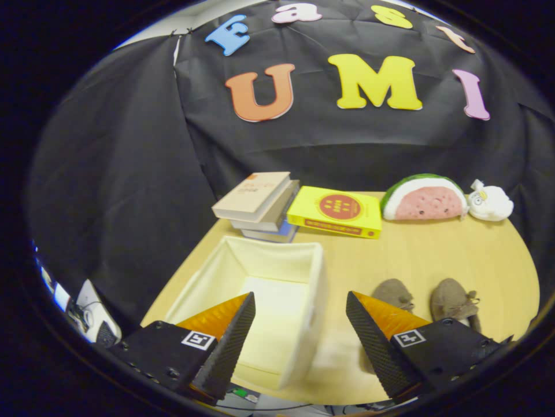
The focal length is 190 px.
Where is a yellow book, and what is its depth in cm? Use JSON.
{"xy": [336, 211], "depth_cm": 53.8}
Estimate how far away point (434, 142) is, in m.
0.62
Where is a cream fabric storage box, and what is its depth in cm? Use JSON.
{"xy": [300, 255], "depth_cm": 30.4}
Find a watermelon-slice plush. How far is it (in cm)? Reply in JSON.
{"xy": [424, 198], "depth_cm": 47.1}
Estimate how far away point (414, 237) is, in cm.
47.3
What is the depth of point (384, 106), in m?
0.60
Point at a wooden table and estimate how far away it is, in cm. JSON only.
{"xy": [427, 249], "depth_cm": 42.5}
